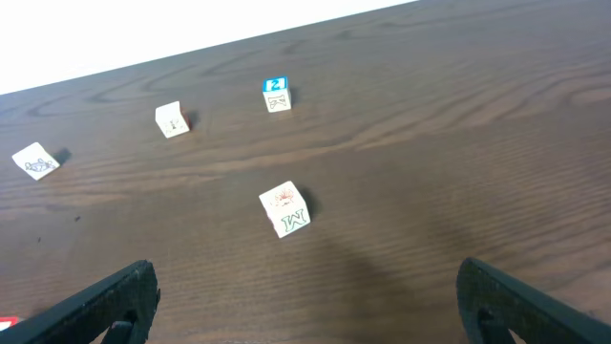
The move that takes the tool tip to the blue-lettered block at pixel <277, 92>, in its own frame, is 3.3 cm to the left, 0.3 cm up and 30.4 cm forward.
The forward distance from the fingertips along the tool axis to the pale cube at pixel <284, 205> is 14.6 cm.
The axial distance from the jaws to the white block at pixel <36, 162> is 26.6 cm.
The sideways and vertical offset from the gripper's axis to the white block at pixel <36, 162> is 32.3 cm to the left and 7.4 cm down.
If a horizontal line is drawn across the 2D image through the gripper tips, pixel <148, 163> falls above it.
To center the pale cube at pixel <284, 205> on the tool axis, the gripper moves 1.5 cm to the left and 6.0 cm down.
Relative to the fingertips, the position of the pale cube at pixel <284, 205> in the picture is higher.
